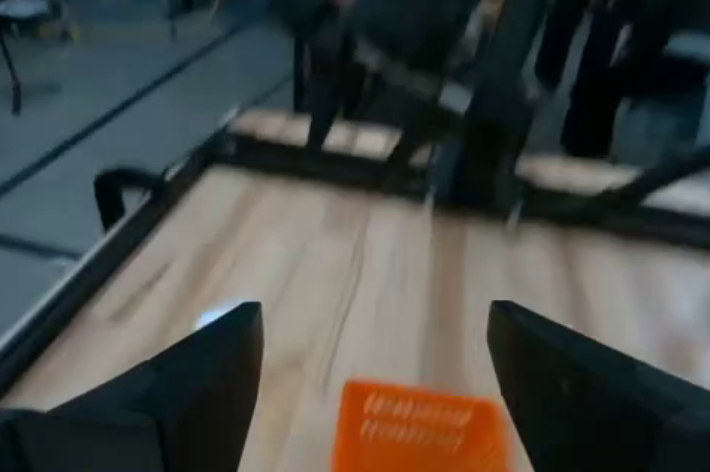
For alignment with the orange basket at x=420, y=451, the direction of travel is right.
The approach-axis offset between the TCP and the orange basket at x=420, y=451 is 0.19 meters.
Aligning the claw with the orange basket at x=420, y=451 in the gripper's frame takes 0.05 meters right and 0.22 meters down.
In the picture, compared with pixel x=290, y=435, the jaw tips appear higher.
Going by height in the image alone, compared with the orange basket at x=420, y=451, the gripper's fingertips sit higher.
